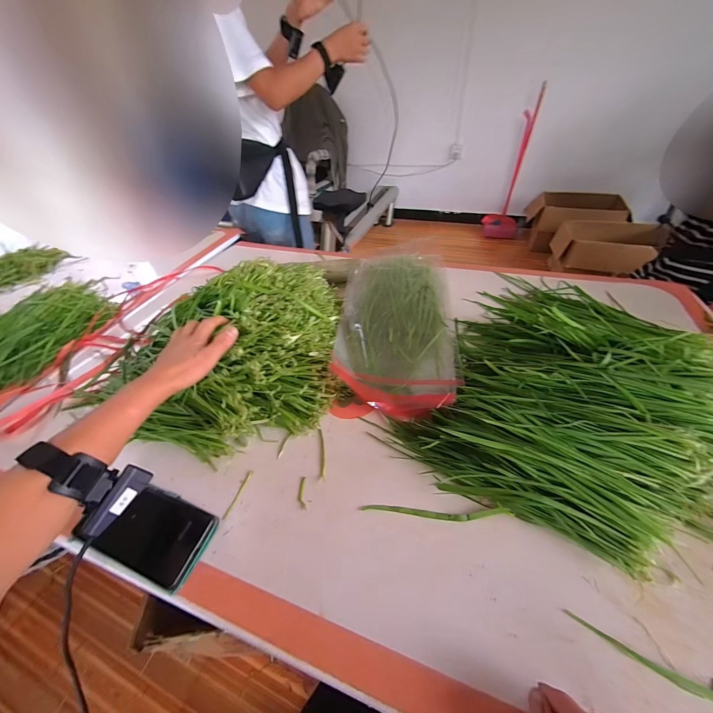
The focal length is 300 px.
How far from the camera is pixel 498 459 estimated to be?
37.2cm

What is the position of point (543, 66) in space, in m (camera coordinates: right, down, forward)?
(1.072, -1.660, 1.745)

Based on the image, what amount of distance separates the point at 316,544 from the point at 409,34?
2939 mm

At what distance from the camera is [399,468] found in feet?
1.315

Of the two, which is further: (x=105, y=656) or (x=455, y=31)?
(x=455, y=31)

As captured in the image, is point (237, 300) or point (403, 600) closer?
point (403, 600)

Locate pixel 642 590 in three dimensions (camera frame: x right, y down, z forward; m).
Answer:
(0.272, 0.223, 0.290)

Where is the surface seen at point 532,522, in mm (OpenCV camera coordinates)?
(198, 186, 342)

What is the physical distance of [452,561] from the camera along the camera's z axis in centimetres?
32.8

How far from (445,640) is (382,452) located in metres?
0.194

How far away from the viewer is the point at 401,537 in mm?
351

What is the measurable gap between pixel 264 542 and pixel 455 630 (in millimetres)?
217

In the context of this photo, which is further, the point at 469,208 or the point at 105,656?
the point at 469,208

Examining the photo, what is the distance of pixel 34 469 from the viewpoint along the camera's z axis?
0.267 meters

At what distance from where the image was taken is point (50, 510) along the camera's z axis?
0.873 ft

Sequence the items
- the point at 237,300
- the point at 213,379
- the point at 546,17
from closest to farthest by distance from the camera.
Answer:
the point at 213,379 → the point at 237,300 → the point at 546,17

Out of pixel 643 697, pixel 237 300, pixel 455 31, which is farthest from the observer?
pixel 455 31

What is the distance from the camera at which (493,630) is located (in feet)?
0.949

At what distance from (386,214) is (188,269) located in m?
2.110

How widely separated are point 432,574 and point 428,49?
2908 millimetres

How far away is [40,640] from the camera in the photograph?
2.614 ft

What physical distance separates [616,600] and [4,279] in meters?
1.429

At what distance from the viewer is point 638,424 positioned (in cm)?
34.6
